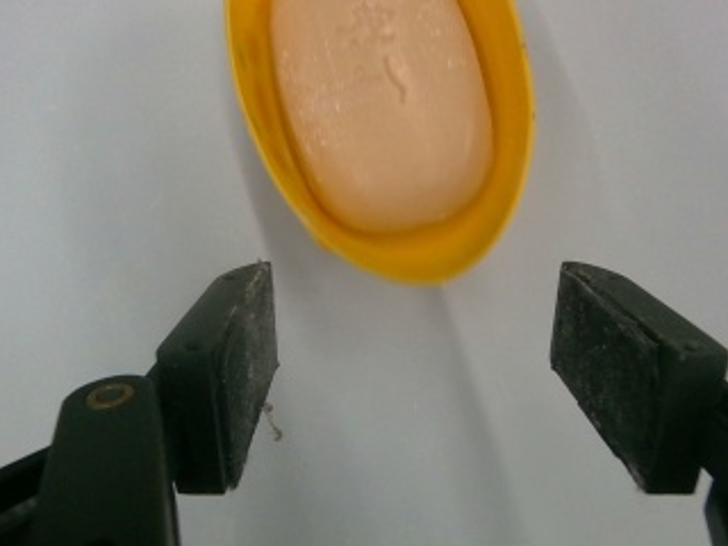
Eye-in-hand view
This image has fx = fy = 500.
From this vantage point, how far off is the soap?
It's about 135 mm away.
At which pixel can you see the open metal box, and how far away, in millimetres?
No open metal box in view, so I can't say.
